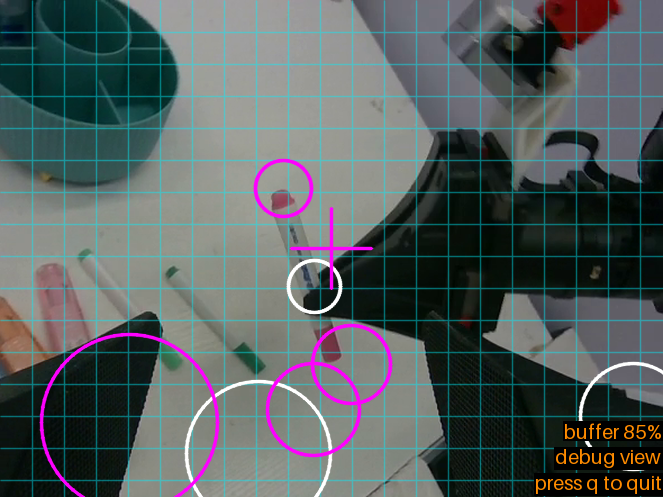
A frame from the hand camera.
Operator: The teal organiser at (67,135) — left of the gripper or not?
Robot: Yes.
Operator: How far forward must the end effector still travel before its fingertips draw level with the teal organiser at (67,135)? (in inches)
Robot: The teal organiser at (67,135) is 8.0 in ahead.
